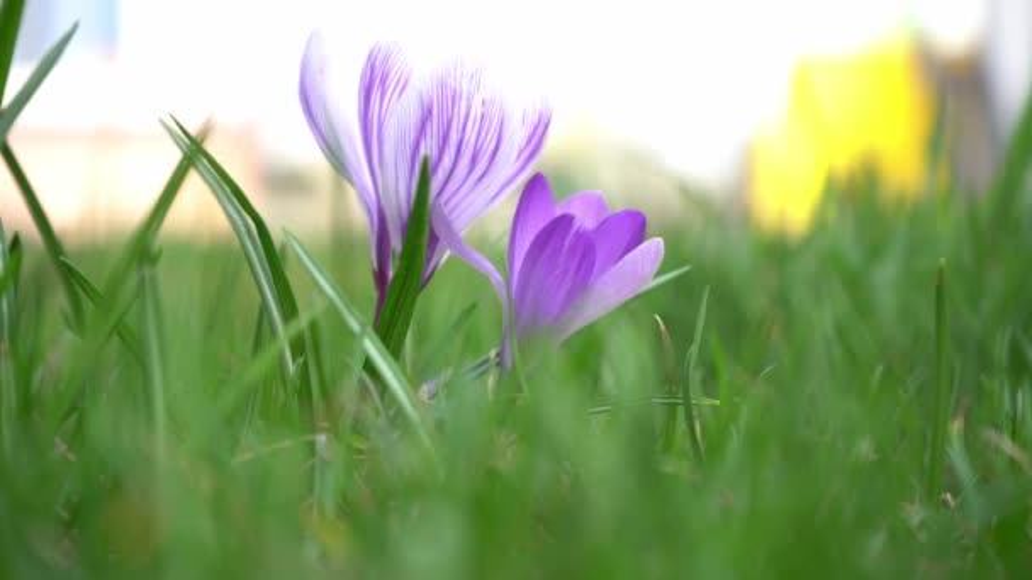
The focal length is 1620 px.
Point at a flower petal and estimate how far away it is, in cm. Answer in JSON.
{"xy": [386, 131], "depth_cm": 30.8}
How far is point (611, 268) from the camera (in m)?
0.309
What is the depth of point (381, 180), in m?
0.315
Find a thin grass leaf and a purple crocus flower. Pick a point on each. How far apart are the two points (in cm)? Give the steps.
Thin grass leaf: at (262, 260), depth ~ 31.8 cm
Purple crocus flower: at (409, 134), depth ~ 30.8 cm
Difference across the image ~ 3.8 cm
Depth difference = 31.8 - 30.8 = 1.0 cm
Total distance = sqrt(difference across the image**2 + depth difference**2) = sqrt(3.8**2 + 1.0**2) = 3.9 cm
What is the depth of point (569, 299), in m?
0.314
